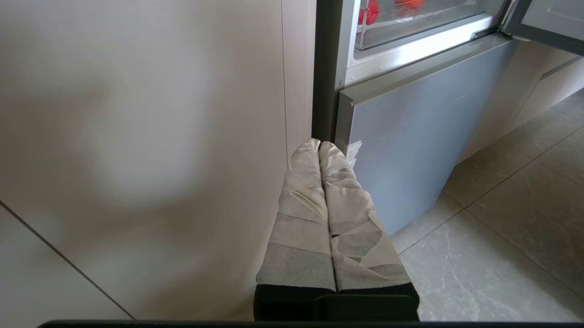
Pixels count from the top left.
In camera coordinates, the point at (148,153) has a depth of 45 centimetres.
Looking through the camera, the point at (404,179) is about 89 centimetres away.
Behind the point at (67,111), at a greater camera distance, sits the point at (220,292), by 49 centimetres.
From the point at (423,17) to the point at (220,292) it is 87 centimetres.
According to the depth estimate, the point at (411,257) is 116 centimetres from the camera.
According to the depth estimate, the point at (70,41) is 32 centimetres from the camera.
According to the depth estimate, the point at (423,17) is 66 centimetres from the camera.
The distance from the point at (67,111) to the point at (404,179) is 82 centimetres.
